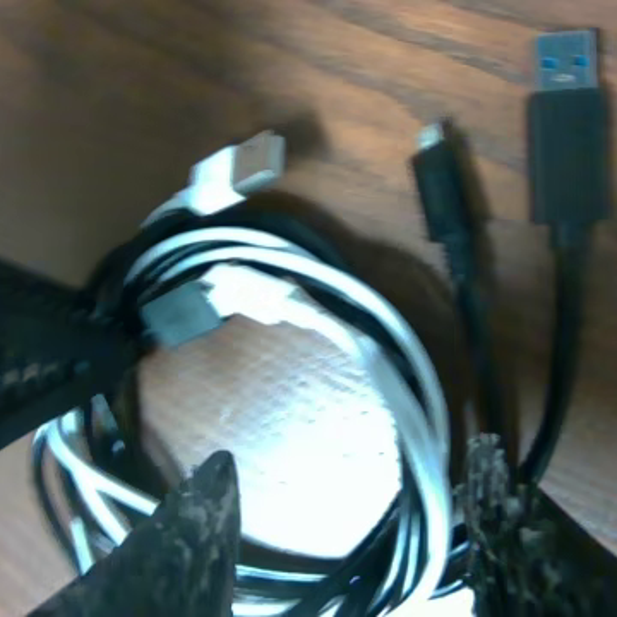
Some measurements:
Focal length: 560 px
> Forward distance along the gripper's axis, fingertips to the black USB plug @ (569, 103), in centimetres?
It's 5.3 cm.
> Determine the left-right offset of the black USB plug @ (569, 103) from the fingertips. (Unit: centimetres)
I'd say 4.9 cm right.
